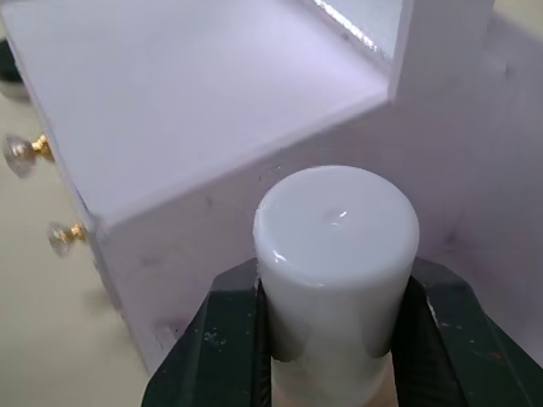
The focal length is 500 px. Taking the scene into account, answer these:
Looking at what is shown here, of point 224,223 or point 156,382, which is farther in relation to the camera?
point 224,223

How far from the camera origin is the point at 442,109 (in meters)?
0.20

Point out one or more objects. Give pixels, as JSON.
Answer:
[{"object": "gold knobs", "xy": [65, 234]}]

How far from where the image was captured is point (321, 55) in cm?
20.5

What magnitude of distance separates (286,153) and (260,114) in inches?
0.86

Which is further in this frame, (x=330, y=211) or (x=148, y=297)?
(x=148, y=297)

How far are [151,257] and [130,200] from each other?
0.073 feet

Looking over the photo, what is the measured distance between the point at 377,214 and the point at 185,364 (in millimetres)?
37

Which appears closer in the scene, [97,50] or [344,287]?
[344,287]

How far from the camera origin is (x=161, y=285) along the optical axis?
0.17 m

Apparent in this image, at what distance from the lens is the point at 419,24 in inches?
6.24

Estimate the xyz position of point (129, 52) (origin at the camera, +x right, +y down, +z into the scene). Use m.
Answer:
(-0.058, -0.062, 0.209)

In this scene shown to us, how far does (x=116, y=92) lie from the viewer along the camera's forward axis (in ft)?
0.62

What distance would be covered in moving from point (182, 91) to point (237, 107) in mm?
24

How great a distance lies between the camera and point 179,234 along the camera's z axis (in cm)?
16.2

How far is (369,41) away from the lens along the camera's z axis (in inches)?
7.79

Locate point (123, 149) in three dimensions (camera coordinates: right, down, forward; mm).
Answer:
(-49, -18, 166)

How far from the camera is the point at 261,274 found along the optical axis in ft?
0.26
